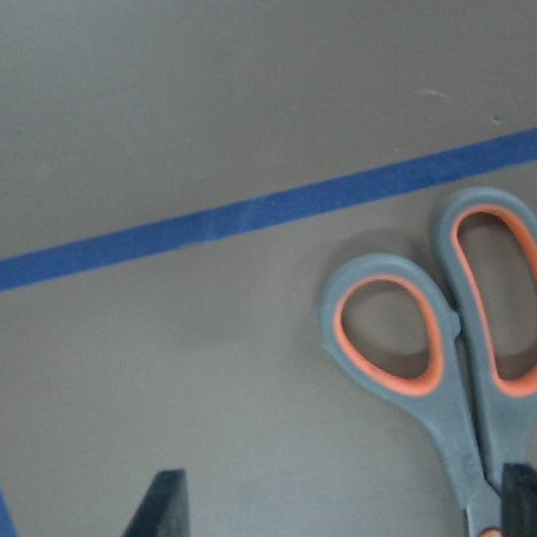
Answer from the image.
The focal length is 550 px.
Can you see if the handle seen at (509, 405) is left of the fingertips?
Nope.
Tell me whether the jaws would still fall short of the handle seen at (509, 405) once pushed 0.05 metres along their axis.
Nope.
